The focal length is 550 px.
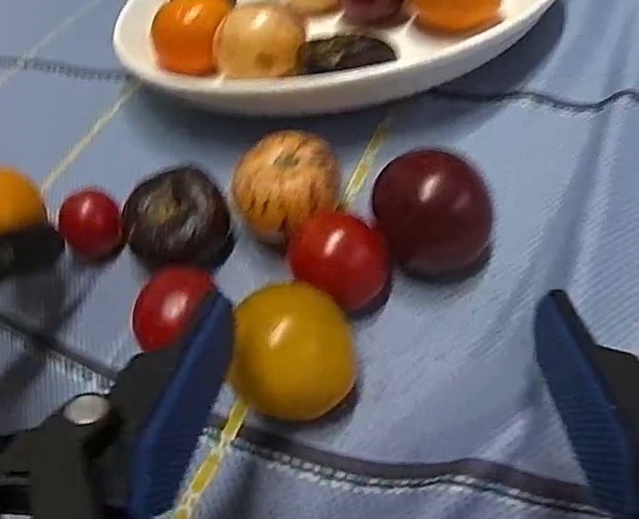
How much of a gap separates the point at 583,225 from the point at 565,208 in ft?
0.037

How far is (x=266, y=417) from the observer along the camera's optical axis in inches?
6.44

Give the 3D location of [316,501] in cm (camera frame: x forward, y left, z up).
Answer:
(14.3, 0.2, -6.8)

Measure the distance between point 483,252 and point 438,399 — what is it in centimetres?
5.5

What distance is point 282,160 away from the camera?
18.5cm

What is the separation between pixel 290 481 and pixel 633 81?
217mm

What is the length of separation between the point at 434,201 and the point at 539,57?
132 millimetres

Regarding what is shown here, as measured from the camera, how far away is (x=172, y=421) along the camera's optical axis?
0.086m

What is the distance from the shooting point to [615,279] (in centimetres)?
15.9

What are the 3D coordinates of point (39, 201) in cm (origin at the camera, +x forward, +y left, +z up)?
(18.8, 10.5, 1.7)

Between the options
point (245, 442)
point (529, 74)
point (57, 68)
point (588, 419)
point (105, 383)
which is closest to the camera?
point (588, 419)

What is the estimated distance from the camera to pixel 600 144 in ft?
0.631

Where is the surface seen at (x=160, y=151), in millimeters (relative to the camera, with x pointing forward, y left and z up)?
(254, 77, 50)

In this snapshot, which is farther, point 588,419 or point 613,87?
point 613,87

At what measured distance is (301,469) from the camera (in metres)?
0.151

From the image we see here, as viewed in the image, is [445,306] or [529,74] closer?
[445,306]

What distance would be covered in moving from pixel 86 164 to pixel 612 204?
0.241 m

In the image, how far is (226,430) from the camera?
16.3 centimetres

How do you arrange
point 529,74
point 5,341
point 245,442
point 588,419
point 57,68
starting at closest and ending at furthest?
point 588,419
point 245,442
point 5,341
point 529,74
point 57,68

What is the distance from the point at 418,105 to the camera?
9.19 inches

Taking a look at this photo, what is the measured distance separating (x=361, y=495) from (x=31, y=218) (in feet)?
0.472

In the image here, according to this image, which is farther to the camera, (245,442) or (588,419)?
(245,442)

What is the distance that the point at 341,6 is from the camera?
10.47 inches
